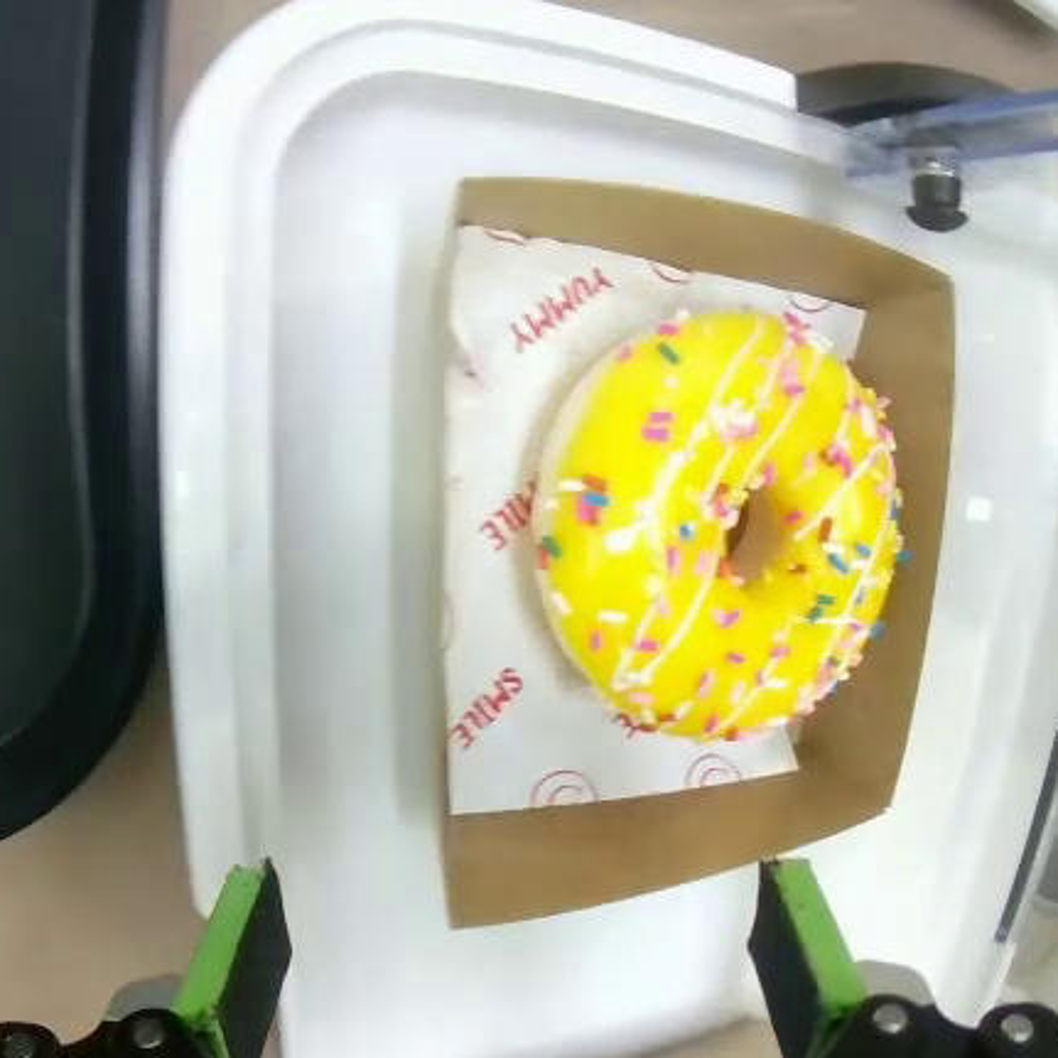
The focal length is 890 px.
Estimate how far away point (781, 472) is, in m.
0.178
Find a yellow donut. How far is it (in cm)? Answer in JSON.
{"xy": [715, 411], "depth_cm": 16.2}
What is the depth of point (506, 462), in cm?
18.6
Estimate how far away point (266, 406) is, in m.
0.146
